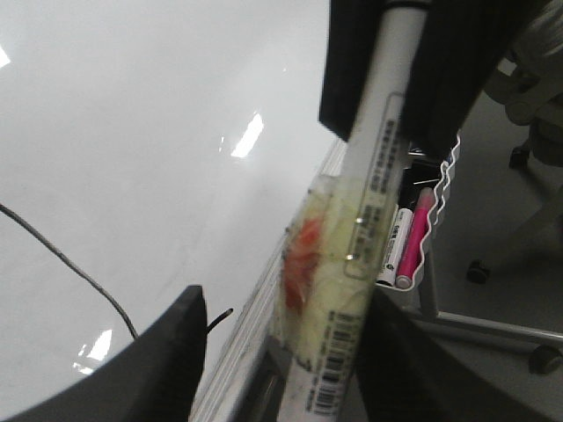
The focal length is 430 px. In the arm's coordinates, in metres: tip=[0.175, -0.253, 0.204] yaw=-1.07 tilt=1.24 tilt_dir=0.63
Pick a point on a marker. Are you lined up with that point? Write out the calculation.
Marker: pixel (397, 247)
Going straight down, the gripper lands at: (284, 323)
Error right in the picture ≈ 0.037 m
Error up in the picture ≈ 0.230 m
Picture right, in the arm's axes = (cos(yaw), sin(yaw)) = (cos(-1.07), sin(-1.07)) = (0.480, -0.877)
Picture up, in the arm's axes = (-sin(yaw), cos(yaw)) = (0.877, 0.480)
Move = error right × picture right + error up × picture up = 0.037 × (0.480, -0.877) + 0.230 × (0.877, 0.480) = (0.219, 0.078) m
Goal = tip + move = (0.175, -0.253) + (0.219, 0.078) = (0.394, -0.175) m
Length of the move = √(0.219² + 0.078²) = 0.232 m
Lined up (within 0.02 m)? 0.232 ≥ 0.02, so no
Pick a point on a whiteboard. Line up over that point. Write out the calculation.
Whiteboard: pixel (132, 132)
Going straight down, the gripper lands at: (284, 323)
Error right in the picture ≈ -0.095 m
Error up in the picture ≈ 0.149 m
Picture right, in the arm's axes = (cos(yaw), sin(yaw)) = (cos(-1.07), sin(-1.07)) = (0.480, -0.877)
Picture up, in the arm's axes = (-sin(yaw), cos(yaw)) = (0.877, 0.480)
Move = error right × picture right + error up × picture up = -0.095 × (0.480, -0.877) + 0.149 × (0.877, 0.480) = (0.085, 0.155) m
Goal = tip + move = (0.175, -0.253) + (0.085, 0.155) = (0.260, -0.098) m
Length of the move = √(0.085² + 0.155²) = 0.177 m
Lined up already (within 0.02 m)? 0.177 ≥ 0.02, so no
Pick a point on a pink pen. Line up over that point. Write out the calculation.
Pink pen: pixel (413, 237)
Going straight down, the gripper lands at: (284, 323)
Error right in the picture ≈ 0.056 m
Error up in the picture ≈ 0.240 m
Picture right, in the arm's axes = (cos(yaw), sin(yaw)) = (cos(-1.07), sin(-1.07)) = (0.480, -0.877)
Picture up, in the arm's axes = (-sin(yaw), cos(yaw)) = (0.877, 0.480)
Move = error right × picture right + error up × picture up = 0.056 × (0.480, -0.877) + 0.240 × (0.877, 0.480) = (0.237, 0.066) m
Goal = tip + move = (0.175, -0.253) + (0.237, 0.066) = (0.412, -0.187) m
Length of the move = √(0.237² + 0.066²) = 0.246 m
Lined up already (within 0.02 m)? 0.246 ≥ 0.02, so no
